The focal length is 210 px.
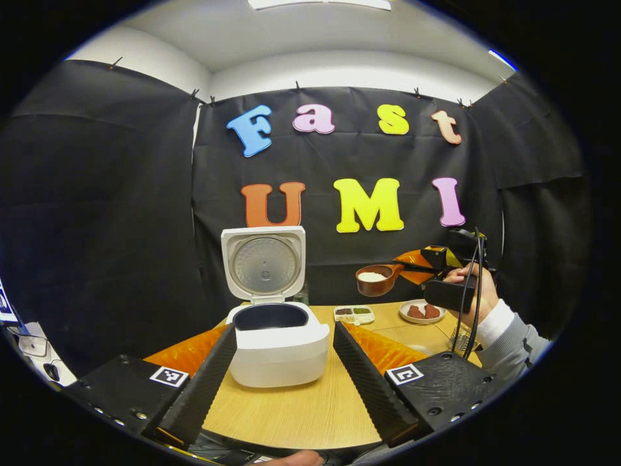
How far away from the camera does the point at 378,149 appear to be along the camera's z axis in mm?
924

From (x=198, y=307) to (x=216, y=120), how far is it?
1191mm

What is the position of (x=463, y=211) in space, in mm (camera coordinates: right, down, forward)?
(790, -124, 844)

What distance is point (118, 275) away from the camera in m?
0.516

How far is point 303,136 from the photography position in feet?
3.110

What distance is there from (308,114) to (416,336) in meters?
1.210

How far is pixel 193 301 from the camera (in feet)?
2.753

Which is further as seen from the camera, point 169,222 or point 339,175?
point 339,175

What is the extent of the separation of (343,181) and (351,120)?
1.324 ft

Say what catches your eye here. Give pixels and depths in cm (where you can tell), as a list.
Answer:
- white rice cooker [279, 353]: 29.1 cm
- small divided dish [354, 314]: 70.0 cm
- wooden spoon [374, 279]

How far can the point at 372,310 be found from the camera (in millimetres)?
747

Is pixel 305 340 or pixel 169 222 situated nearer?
pixel 305 340

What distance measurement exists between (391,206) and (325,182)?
1.116 feet

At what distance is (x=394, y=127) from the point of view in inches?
35.85

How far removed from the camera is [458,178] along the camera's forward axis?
84.8 cm

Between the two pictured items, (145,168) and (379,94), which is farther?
(379,94)

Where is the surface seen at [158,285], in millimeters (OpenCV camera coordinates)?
(-643, 257, 684)

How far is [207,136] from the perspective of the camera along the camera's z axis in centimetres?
93.6
